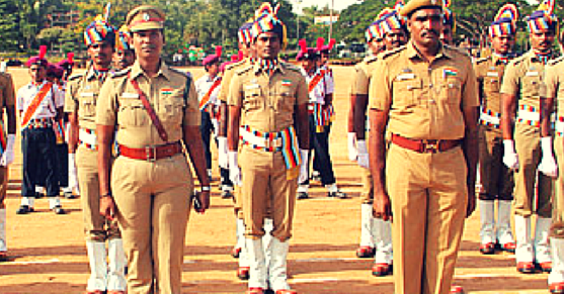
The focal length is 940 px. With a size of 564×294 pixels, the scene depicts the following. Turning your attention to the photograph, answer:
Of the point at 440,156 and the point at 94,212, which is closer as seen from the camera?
the point at 440,156

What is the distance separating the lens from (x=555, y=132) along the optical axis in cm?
957

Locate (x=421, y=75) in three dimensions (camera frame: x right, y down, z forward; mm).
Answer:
(926, -480, 6490)

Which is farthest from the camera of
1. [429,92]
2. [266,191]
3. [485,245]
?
[485,245]

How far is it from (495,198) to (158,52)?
5.33m

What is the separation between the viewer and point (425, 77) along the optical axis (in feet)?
21.3

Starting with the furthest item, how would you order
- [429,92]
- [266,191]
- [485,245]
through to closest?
1. [485,245]
2. [266,191]
3. [429,92]

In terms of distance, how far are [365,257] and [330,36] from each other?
5707mm

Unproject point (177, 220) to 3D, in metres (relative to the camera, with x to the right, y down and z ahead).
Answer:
(-0.72, 0.51, 6.49)

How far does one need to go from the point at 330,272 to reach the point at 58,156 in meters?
6.41

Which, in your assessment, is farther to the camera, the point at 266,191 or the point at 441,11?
the point at 266,191

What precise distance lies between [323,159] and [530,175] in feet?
20.1

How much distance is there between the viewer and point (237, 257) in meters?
10.4

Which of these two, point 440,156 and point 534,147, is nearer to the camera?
point 440,156

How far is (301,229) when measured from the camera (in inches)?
486

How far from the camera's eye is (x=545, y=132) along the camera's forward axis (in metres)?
8.93

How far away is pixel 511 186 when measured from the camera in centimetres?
1057

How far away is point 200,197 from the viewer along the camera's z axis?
6.72m

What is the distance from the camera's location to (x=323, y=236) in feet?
38.8

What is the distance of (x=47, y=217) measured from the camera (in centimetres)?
1321

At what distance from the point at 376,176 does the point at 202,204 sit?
1.23 m

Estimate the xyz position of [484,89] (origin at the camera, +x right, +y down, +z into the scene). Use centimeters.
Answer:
(218, -62, 1060)

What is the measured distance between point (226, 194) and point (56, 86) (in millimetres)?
3265
